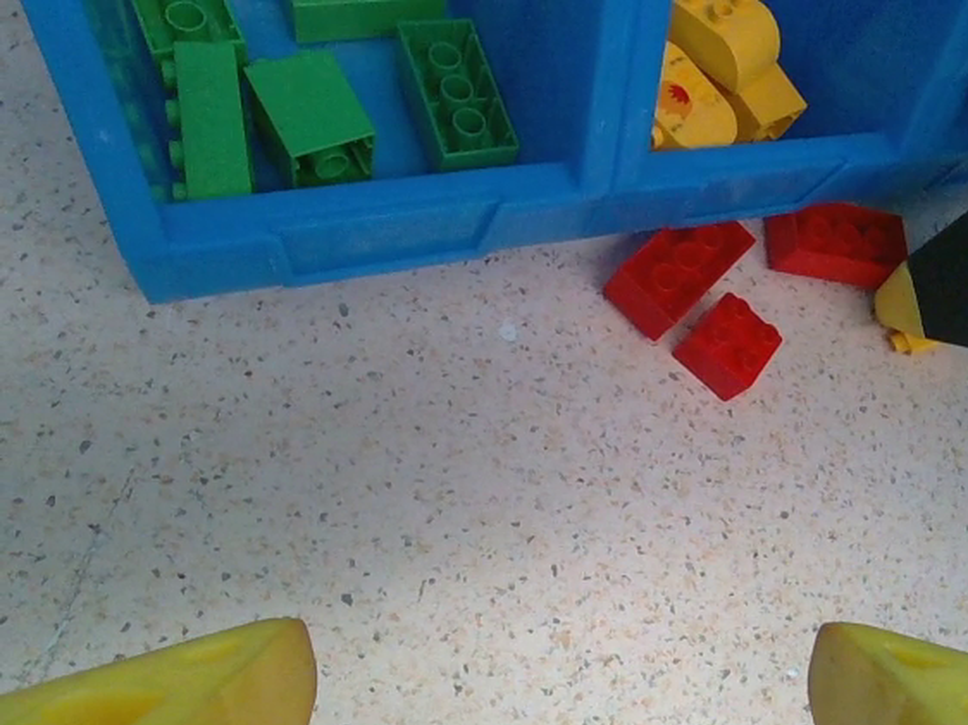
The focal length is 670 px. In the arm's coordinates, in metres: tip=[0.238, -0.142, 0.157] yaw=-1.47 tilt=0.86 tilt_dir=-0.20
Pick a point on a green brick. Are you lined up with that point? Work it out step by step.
Green brick: pixel (450, 86)
Where the gripper would land, going straight down: (422, 651)
Offset right in the image ≈ -0.008 m, ignoring height (the point only appears right of the landing spot because of the viewpoint)
Offset up in the image ≈ 0.212 m
Image right, in the arm's axes = (cos(yaw), sin(yaw)) = (cos(-1.47), sin(-1.47)) = (0.101, -0.995)
Image up, in the arm's axes = (-sin(yaw), cos(yaw)) = (0.995, 0.101)
Move = offset right × image right + offset up × image up = -0.008 × (0.101, -0.995) + 0.212 × (0.995, 0.101) = (0.210, 0.029) m
New position = tip + move = (0.238, -0.142) + (0.210, 0.029) = (0.448, -0.113) m
Distance to move = √(0.210² + 0.029²) = 0.212 m
Lined up (within 0.02 m)? 0.212 ≥ 0.02, so no
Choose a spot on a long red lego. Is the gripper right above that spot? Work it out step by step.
Long red lego: pixel (836, 241)
Where the gripper would land, going straight down: (422, 651)
Offset right in the image ≈ 0.174 m
Offset up in the image ≈ 0.178 m
Image right, in the arm's axes = (cos(yaw), sin(yaw)) = (cos(-1.47), sin(-1.47)) = (0.101, -0.995)
Image up, in the arm's axes = (-sin(yaw), cos(yaw)) = (0.995, 0.101)
Move = offset right × image right + offset up × image up = 0.174 × (0.101, -0.995) + 0.178 × (0.995, 0.101) = (0.195, -0.155) m
New position = tip + move = (0.238, -0.142) + (0.195, -0.155) = (0.433, -0.297) m
Distance to move = √(0.195² + (-0.155)²) = 0.249 m
Lined up (within 0.02 m)? 0.249 ≥ 0.02, so no
